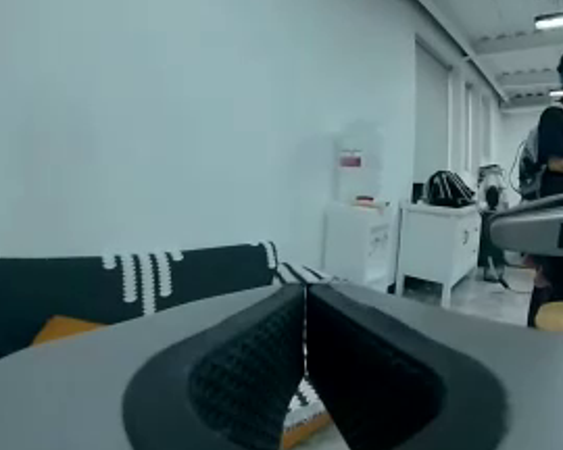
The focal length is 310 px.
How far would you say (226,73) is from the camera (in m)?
1.299

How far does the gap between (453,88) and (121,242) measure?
163.34 inches

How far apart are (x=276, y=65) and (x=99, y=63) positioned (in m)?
0.868

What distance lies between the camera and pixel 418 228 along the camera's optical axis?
2463 millimetres

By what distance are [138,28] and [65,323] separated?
1067 mm

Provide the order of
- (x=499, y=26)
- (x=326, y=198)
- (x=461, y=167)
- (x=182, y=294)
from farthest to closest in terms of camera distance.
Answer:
(x=461, y=167)
(x=499, y=26)
(x=326, y=198)
(x=182, y=294)

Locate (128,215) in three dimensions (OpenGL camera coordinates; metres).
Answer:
(-0.578, 0.015, -1.159)

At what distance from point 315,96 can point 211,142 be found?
73.6 cm

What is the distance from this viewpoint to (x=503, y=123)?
4.300 m

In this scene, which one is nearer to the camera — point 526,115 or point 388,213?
point 388,213

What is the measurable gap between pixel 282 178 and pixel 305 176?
170mm

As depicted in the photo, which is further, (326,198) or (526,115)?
(526,115)

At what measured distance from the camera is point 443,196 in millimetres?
2511

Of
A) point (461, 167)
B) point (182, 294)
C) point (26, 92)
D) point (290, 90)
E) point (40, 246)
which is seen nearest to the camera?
point (26, 92)

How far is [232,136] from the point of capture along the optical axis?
1.390 metres

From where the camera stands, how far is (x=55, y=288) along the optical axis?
0.960m

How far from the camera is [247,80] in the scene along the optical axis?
1376 millimetres

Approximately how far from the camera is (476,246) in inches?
110.32

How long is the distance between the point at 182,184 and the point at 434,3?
113.67 inches

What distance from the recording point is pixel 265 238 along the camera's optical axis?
1630 millimetres

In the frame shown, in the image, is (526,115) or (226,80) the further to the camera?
(526,115)

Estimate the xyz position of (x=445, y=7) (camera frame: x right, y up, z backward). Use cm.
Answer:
(174.1, 218.6, -248.9)

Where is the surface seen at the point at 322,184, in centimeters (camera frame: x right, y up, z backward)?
(24.0, 23.5, -185.1)
